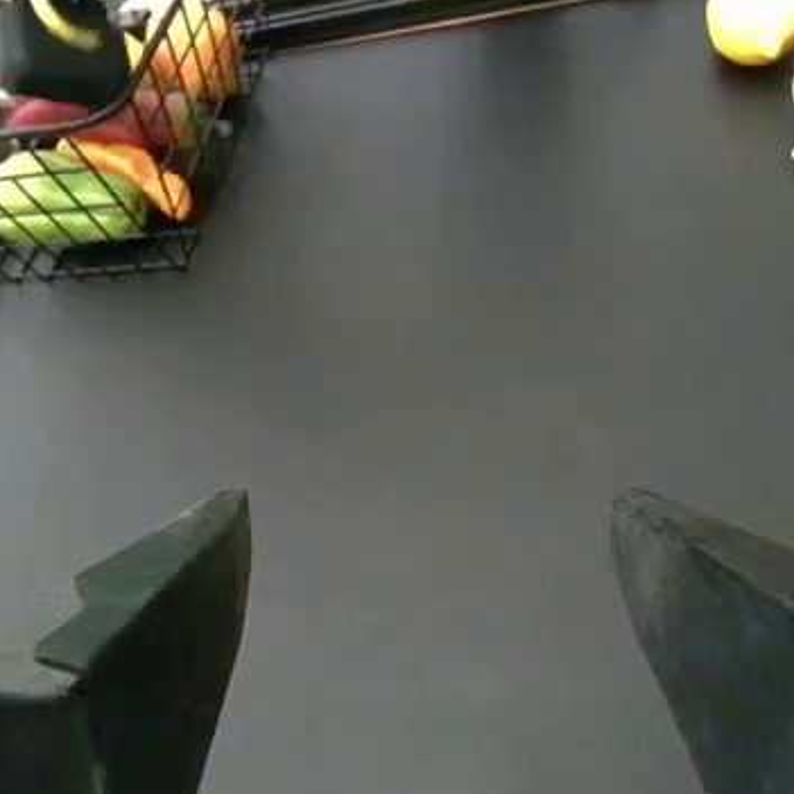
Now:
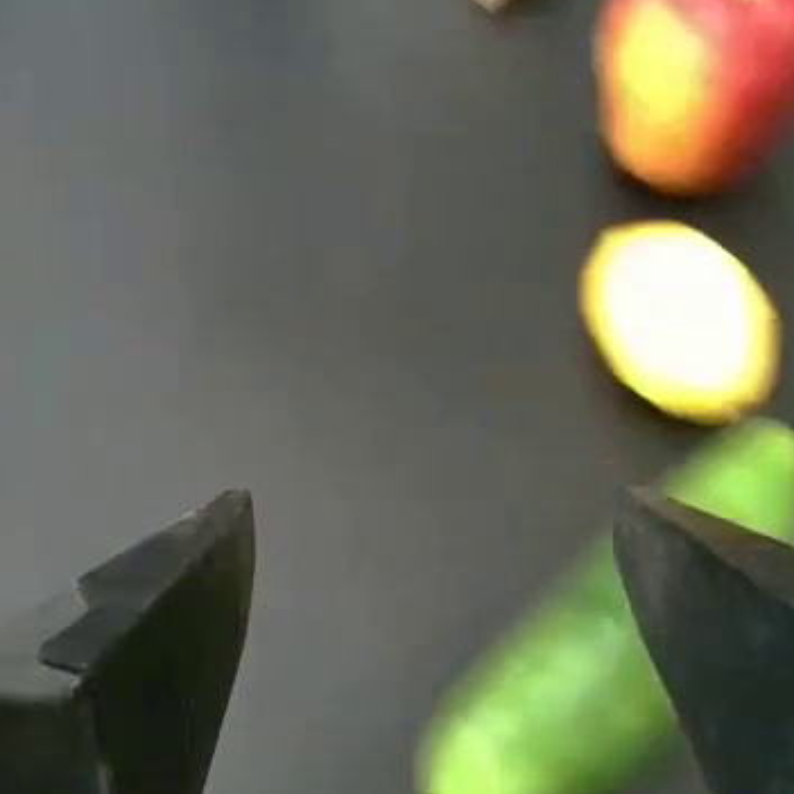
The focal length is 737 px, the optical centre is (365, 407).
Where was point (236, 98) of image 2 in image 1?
[554, 273]
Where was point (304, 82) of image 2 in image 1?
[622, 257]
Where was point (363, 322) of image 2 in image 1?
[707, 511]
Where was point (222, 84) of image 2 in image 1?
[539, 260]
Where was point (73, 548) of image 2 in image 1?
[418, 725]
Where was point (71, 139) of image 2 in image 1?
[398, 311]
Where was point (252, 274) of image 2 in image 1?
[583, 453]
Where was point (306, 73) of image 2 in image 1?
[623, 248]
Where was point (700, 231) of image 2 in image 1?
out of view
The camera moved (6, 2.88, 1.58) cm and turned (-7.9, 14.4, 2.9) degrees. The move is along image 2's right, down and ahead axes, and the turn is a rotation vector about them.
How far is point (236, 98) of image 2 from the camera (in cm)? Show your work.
In image 1: (554, 273)
Lens distortion: small
With the camera's turn undone = (554, 273) rotated by (7.9, -14.4, -2.9) degrees = (358, 165)
Disparity in x = 358 − 236 = 122 px
Pixels from centre = 358 − 365 = -7 px
Depth = (focal length × move right − pixels from centre × move ahead) ÷ disparity = (737 × 6 − (-7) × 1.58) ÷ 122 = (4422 − (-11.06)) ÷ 122 = 4433.06 ÷ 122 = 36.3 cm
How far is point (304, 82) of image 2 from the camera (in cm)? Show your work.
In image 1: (622, 257)
Lens distortion: small
With the camera's turn undone = (622, 257) rotated by (7.9, -14.4, -2.9) degrees = (423, 150)
Disparity in x = 423 − 304 = 119 px
Pixels from centre = 423 − 365 = 58 px
Depth = (focal length × move right − pixels from centre × move ahead) ÷ disparity = (737 × 6 − 58 × 1.58) ÷ 119 = (4422 − 91.64) ÷ 119 = 4330.36 ÷ 119 = 36.4 cm
